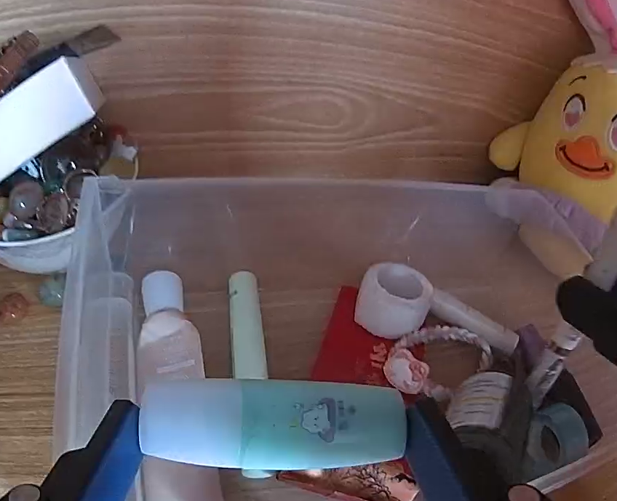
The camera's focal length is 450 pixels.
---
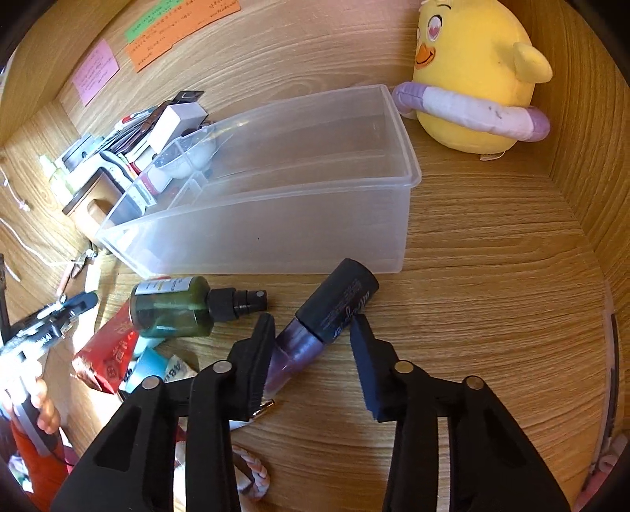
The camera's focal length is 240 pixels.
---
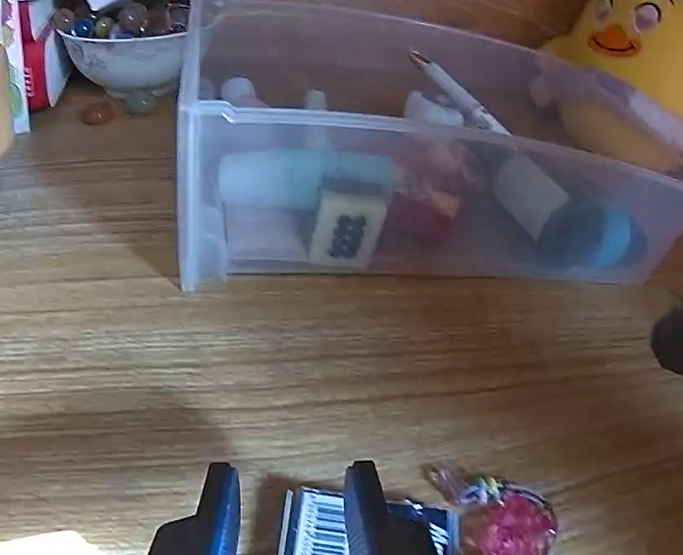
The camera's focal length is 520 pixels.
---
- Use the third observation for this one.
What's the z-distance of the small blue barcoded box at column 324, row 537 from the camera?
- Approx. 12.9 cm.
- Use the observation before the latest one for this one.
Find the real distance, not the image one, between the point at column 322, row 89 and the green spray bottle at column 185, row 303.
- Approx. 31.1 cm.
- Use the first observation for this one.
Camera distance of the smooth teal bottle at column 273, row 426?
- Approx. 10.6 cm.
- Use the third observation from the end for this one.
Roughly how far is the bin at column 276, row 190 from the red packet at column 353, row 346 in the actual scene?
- Approx. 8.7 cm.
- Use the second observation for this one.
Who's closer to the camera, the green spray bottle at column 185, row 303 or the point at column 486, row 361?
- The point at column 486, row 361.
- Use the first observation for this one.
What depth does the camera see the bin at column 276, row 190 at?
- Approx. 20.5 cm.
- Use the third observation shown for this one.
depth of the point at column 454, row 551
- Approx. 13.8 cm.
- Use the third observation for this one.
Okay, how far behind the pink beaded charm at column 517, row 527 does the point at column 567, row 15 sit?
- Approx. 26.8 cm.
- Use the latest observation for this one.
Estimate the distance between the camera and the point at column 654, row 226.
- Approx. 23.2 cm.
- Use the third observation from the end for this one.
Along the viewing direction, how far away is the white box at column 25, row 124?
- Approx. 17.3 cm.
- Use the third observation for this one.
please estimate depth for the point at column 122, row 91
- Approx. 29.7 cm.
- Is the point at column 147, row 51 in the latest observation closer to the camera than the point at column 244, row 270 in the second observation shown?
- No.
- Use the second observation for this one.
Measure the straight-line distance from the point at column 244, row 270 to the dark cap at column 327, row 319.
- Approx. 8.8 cm.
